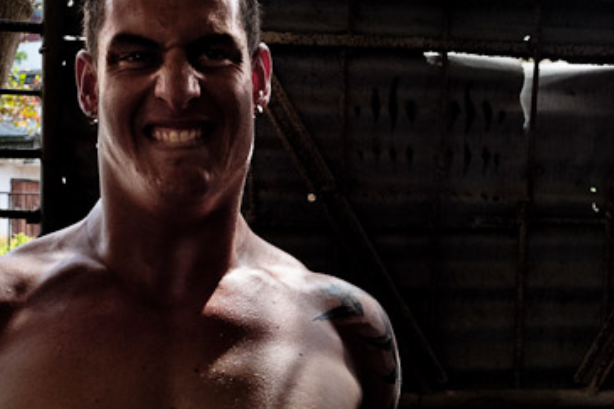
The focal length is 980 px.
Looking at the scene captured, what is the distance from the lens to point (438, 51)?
3.04 metres

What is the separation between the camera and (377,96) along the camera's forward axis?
305 cm

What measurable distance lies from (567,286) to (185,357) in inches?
64.5

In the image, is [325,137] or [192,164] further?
[325,137]

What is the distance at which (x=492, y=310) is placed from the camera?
313 centimetres

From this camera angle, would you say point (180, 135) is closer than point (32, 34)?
Yes

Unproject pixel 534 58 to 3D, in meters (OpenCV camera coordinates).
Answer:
(0.72, -0.47, 3.07)

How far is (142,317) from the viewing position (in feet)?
6.46

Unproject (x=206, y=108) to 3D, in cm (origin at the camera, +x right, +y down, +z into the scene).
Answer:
(-19, -18, 185)

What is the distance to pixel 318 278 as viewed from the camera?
7.36 feet

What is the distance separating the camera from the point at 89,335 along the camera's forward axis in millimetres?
1927

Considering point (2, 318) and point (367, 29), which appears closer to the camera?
point (2, 318)

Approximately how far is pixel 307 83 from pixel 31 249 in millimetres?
1171

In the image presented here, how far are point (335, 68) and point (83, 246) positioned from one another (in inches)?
47.7

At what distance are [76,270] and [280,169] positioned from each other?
3.60ft

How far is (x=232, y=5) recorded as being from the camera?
6.37 feet

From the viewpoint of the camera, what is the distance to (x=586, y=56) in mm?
3093

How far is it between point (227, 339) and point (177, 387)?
145 millimetres

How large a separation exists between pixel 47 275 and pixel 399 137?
1.38m

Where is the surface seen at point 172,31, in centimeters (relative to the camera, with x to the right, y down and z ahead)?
(-25, -33, 187)

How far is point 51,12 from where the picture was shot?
113 inches
